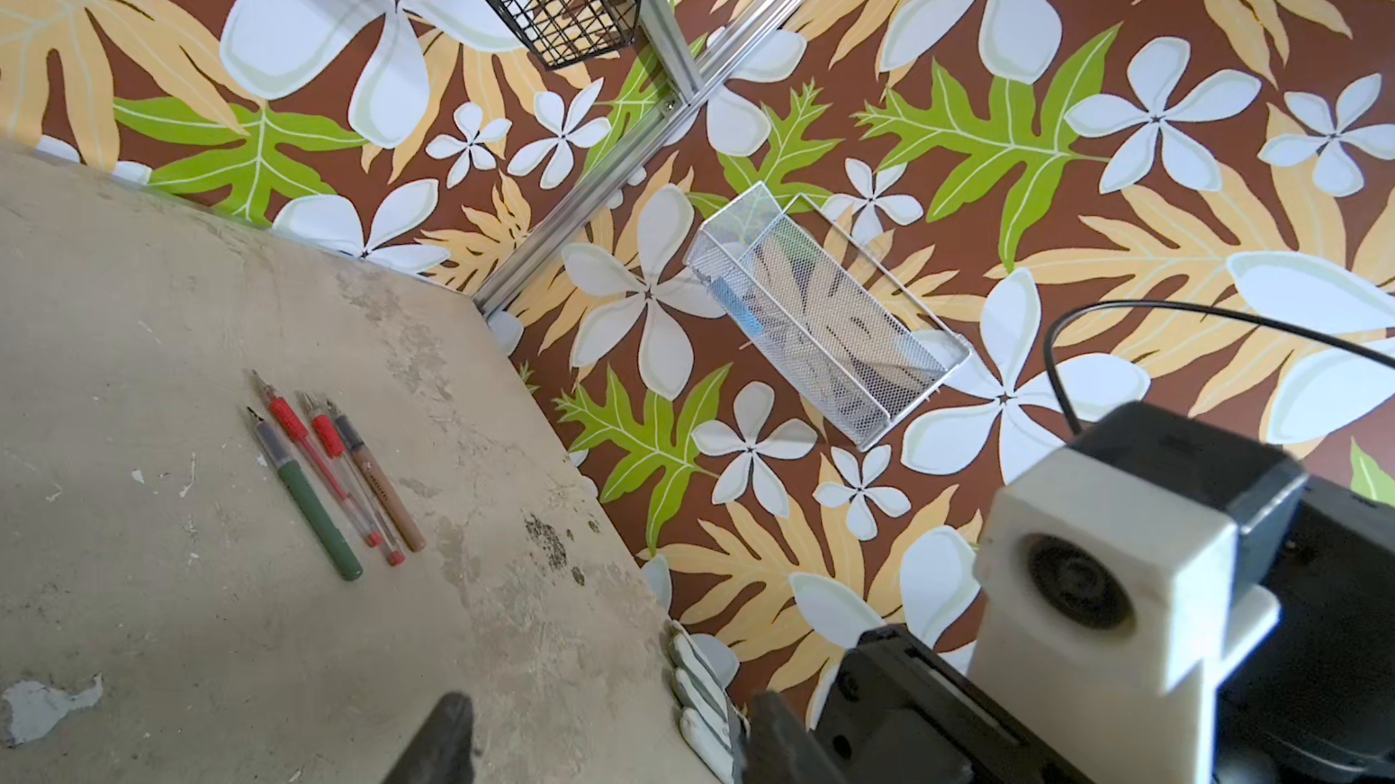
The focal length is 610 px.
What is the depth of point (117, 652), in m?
0.253
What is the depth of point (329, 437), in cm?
42.3
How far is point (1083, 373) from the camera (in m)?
0.601
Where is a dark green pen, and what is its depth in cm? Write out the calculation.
Location: (268, 435)
Edges: (251, 408), (355, 578)
Size in pixels = sqrt((355 - 251)^2 + (578 - 408)^2) = 199 px
Actual size: about 12.3 cm
Distance from the camera = focal length * actual size / size in pixels = 610 * 12.3 / 199 = 37.7 cm
